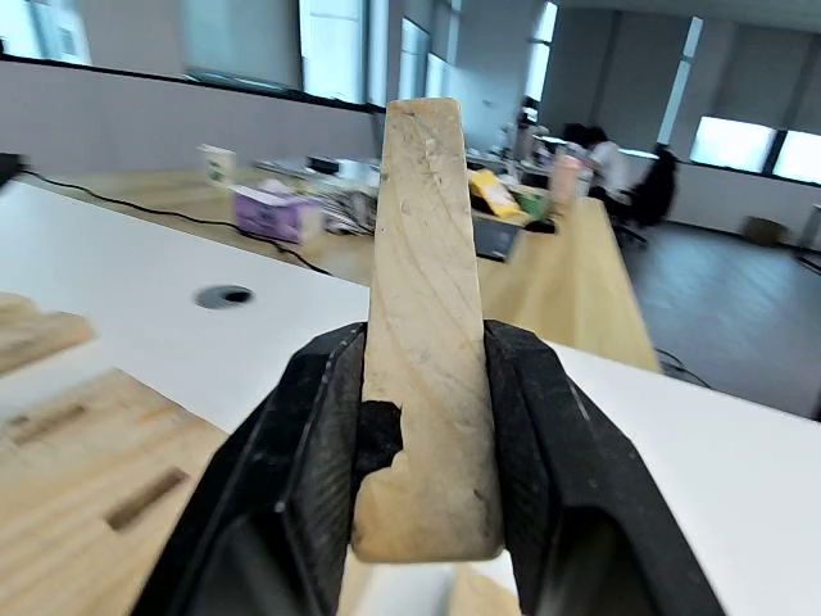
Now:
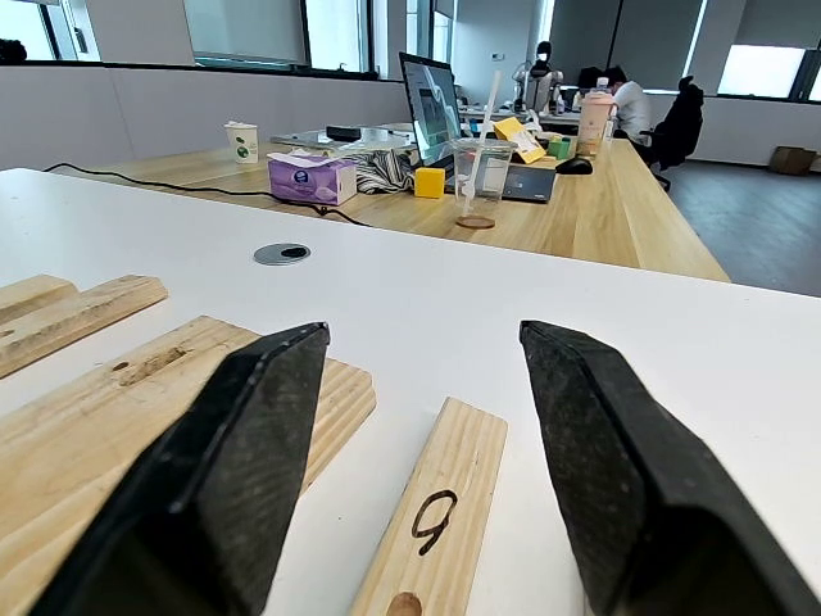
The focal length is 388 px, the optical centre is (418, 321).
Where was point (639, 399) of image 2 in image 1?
on the gripper
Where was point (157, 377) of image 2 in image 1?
[51, 438]
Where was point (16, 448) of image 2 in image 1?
out of view
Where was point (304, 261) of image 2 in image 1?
[245, 306]
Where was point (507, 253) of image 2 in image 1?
hidden
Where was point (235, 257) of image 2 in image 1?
[177, 296]
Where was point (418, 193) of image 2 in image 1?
hidden
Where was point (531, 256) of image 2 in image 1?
hidden
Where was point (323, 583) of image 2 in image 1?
out of view
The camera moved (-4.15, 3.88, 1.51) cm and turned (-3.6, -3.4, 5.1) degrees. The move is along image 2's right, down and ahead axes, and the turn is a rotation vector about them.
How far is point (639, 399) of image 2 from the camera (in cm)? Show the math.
Same point in image 1: it moves with the camera, so can't triangulate
Depth by eye ≈ 6.2 cm
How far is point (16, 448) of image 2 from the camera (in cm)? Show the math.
Same point in image 1: out of view, so can't triangulate
Depth by eye ≈ 17.1 cm
